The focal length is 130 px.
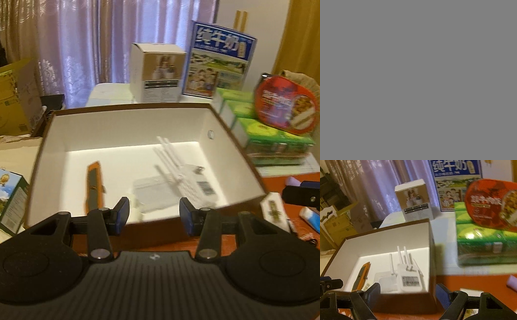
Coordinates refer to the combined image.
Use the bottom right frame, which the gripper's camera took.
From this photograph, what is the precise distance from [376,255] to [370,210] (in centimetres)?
149.3

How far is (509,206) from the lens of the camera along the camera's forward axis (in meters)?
0.260

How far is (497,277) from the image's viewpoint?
297 millimetres

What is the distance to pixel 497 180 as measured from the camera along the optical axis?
0.251m

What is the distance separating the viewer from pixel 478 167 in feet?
1.422

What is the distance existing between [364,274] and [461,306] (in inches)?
16.44

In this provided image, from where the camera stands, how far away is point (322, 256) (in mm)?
1233

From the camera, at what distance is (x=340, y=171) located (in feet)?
4.619

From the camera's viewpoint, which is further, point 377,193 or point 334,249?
point 377,193

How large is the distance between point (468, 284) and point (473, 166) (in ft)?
1.506

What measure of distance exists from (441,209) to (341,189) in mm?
1757

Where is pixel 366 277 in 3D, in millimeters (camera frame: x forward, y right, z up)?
(416, -183, -133)

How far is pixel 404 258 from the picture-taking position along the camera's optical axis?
0.448 metres

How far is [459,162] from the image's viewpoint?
450 millimetres

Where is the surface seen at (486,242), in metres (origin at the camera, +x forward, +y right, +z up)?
(0.290, 0.172, -0.003)

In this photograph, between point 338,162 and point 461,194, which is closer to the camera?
point 461,194

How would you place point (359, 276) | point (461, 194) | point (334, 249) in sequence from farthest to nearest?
point (334, 249)
point (461, 194)
point (359, 276)
